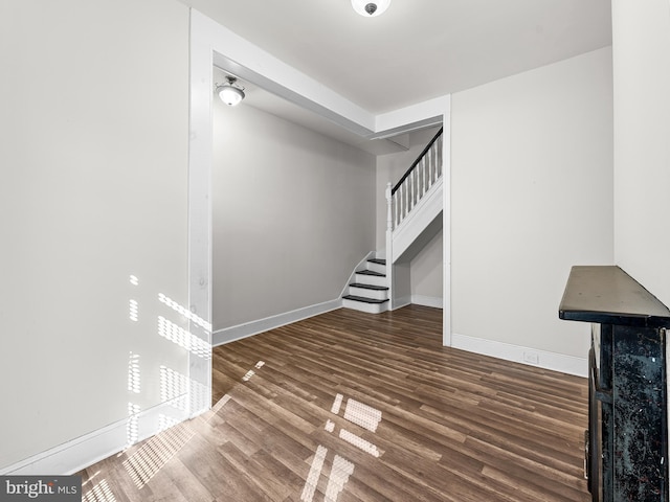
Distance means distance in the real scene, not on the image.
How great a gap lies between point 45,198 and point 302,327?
3.05m

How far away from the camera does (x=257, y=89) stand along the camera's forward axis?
3316mm

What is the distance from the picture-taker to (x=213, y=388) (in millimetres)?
2465

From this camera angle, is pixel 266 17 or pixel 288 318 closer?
pixel 266 17

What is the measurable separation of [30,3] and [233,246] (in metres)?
2.50

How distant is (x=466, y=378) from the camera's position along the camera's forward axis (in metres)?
2.60

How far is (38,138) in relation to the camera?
148cm

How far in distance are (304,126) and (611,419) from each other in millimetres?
4522

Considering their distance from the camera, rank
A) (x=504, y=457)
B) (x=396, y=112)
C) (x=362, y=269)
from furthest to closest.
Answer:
(x=362, y=269) → (x=396, y=112) → (x=504, y=457)

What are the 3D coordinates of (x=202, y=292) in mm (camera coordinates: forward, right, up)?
(2117, -930, -290)

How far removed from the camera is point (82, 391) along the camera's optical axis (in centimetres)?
162

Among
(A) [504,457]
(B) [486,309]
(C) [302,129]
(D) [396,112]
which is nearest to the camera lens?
(A) [504,457]

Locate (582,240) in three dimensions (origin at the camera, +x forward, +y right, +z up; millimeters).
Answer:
(2604, 2139, 95)

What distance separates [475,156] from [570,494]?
9.07 ft

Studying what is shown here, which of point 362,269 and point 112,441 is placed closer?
point 112,441

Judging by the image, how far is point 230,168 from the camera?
3588mm

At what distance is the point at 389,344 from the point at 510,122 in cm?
259

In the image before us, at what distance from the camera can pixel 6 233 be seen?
141 cm

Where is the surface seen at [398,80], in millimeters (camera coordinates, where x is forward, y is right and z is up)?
(2979, 626, 1691)

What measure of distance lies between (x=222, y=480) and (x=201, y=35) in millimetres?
2750

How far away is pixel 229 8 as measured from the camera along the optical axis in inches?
81.0

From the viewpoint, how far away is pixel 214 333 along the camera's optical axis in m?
3.40

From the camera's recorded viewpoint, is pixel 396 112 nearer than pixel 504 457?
No
